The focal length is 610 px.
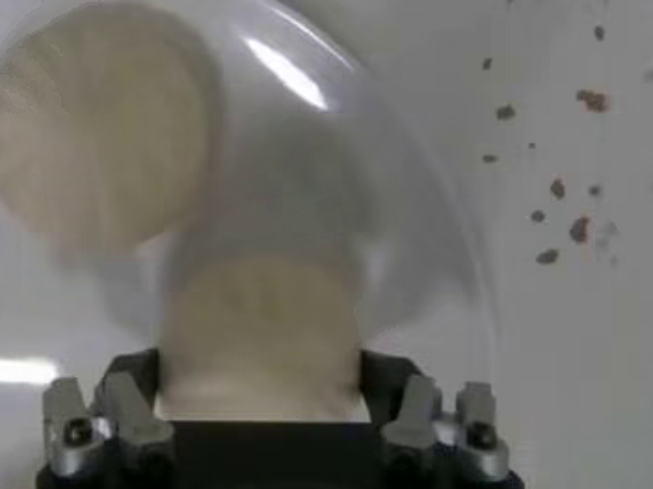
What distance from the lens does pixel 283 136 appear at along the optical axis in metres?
0.237

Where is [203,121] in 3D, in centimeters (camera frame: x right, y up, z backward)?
(-4.6, 4.6, -22.2)

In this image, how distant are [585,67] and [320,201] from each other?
134 mm

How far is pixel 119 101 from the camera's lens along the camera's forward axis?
20.6 centimetres

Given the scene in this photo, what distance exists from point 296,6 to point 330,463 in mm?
176

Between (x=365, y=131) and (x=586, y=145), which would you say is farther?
(x=586, y=145)

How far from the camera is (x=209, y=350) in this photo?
21.9 centimetres

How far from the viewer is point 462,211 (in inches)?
10.29

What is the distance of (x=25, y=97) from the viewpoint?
0.656 ft

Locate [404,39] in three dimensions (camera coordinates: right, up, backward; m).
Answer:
(0.032, 0.085, -0.259)

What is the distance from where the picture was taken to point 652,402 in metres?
0.298

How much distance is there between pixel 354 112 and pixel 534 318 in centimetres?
12.1

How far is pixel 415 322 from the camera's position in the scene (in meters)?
0.258

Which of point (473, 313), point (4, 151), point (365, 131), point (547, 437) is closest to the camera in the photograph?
point (4, 151)

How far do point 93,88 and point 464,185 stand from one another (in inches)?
6.15

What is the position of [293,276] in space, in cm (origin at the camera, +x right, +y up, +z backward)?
(-1.4, -1.2, -23.4)

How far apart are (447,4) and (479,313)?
12.9cm

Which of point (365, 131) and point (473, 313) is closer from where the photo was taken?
point (365, 131)

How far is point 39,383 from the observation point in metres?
0.223

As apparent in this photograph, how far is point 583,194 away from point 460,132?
6.2cm

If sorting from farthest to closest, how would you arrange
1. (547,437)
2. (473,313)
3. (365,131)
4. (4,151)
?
(547,437) → (473,313) → (365,131) → (4,151)

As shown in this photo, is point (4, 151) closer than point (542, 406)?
Yes

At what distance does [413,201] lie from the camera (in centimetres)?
25.1
